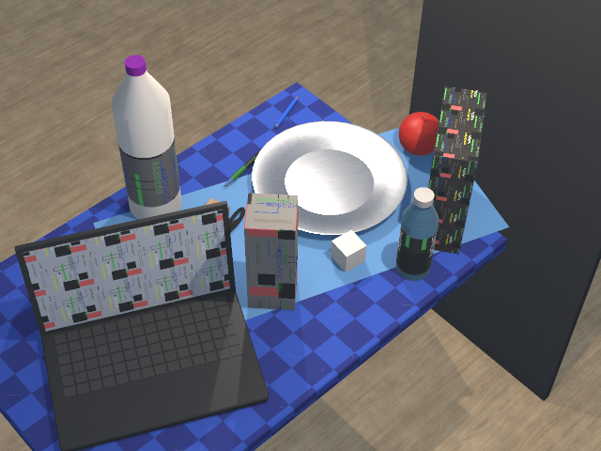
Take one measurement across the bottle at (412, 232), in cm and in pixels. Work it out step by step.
Physical size ≈ 5.4 cm
Endpoints: (400, 231), (435, 236)
Apparent size = √((435 − 400)² + (236 − 231)²) = 35 px
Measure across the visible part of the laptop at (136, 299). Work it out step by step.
Physical size ≈ 29.4 cm
Endpoints: (120, 224), (164, 427)
Apparent size = √((164 − 120)² + (427 − 224)²) = 208 px
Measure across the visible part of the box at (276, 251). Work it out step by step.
Physical size ≈ 7.5 cm
Endpoints: (245, 251), (296, 251)
Apparent size = 296 − 245 = 51 px
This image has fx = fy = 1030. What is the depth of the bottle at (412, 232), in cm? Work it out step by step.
Depth = focal length × physical size ÷ apparent size = 1030 × 5.4 ÷ 35 = 158.9 cm
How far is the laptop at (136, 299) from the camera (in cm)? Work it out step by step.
Depth = focal length × physical size ÷ apparent size = 1030 × 29.4 ÷ 208 = 145.6 cm
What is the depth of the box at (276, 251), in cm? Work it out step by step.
Depth = focal length × physical size ÷ apparent size = 1030 × 7.5 ÷ 51 = 151.5 cm
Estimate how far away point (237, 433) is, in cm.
145.3
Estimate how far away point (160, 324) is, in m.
1.556
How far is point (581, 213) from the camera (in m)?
2.072
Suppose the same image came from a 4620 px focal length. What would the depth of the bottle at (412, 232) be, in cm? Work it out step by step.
Depth = focal length × physical size ÷ apparent size = 4620 × 5.4 ÷ 35 = 712.8 cm
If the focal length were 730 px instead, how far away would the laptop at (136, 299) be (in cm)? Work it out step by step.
Depth = focal length × physical size ÷ apparent size = 730 × 29.4 ÷ 208 = 103.2 cm
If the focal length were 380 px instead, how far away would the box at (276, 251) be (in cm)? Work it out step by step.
Depth = focal length × physical size ÷ apparent size = 380 × 7.5 ÷ 51 = 55.9 cm
